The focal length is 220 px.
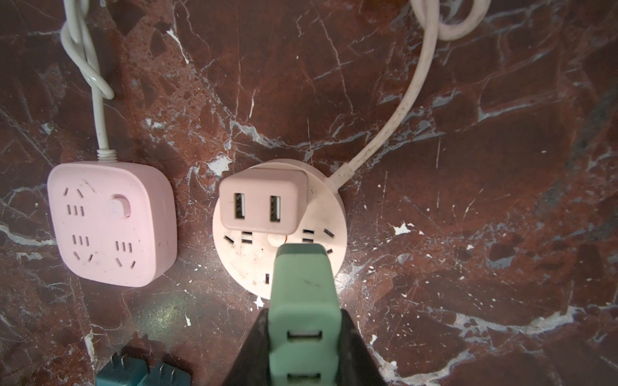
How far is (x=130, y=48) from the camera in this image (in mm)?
176

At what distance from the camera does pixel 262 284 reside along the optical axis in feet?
0.55

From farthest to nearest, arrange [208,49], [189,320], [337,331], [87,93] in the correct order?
[189,320]
[87,93]
[208,49]
[337,331]

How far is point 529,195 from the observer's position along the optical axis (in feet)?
0.51

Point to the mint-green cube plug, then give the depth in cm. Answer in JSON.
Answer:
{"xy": [303, 290], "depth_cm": 8.1}

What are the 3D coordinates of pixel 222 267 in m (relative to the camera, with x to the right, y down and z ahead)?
(-0.074, 0.064, 0.205)

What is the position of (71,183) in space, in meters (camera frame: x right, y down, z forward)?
(-0.186, -0.009, 0.176)

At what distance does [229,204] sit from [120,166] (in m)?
0.13

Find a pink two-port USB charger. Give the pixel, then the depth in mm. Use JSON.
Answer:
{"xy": [264, 203], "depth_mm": 105}

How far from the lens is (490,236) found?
164mm

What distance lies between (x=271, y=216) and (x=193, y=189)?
0.391 ft

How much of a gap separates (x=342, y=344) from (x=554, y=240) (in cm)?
19.1

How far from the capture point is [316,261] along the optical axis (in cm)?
9.7

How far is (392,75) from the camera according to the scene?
0.500 feet

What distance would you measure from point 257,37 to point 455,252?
21.6cm

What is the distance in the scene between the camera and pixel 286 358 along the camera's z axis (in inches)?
3.04

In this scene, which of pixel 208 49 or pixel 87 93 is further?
pixel 87 93

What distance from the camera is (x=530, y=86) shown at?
142mm

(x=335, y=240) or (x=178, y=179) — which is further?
(x=178, y=179)
